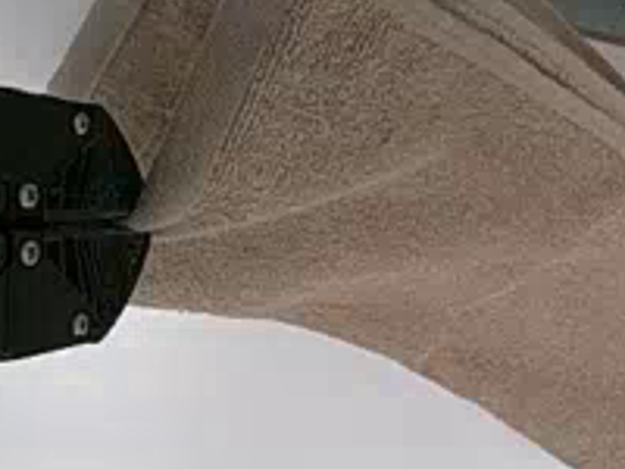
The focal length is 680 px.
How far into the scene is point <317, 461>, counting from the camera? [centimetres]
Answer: 43.8cm.
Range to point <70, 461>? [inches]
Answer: Roughly 17.3in from the viewpoint.
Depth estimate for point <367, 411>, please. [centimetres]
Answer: Roughly 40.9cm.
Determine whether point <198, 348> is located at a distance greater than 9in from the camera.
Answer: yep
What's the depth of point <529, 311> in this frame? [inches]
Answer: About 13.1in.
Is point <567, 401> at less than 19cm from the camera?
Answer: nope
